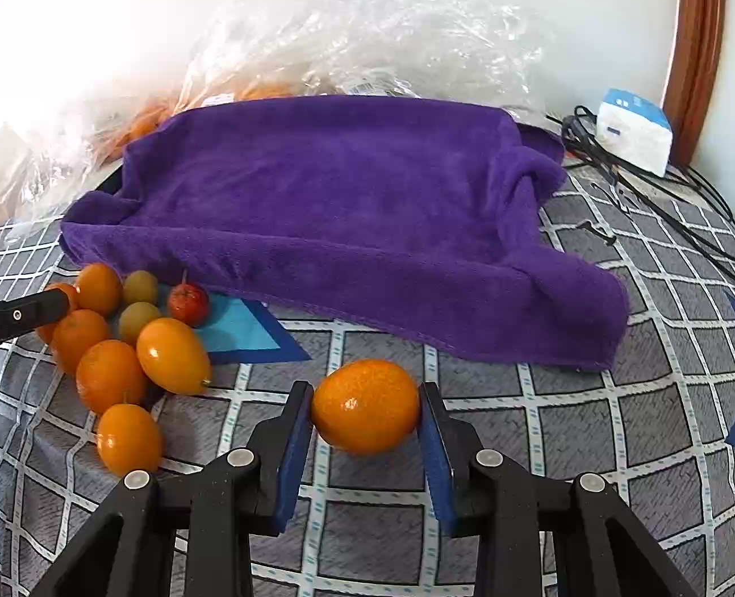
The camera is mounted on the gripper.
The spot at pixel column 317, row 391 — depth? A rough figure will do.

around 108 mm

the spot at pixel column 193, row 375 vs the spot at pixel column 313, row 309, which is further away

the spot at pixel column 313, row 309

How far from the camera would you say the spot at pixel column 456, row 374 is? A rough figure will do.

around 146 mm

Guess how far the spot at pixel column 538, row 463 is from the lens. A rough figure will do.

around 116 mm

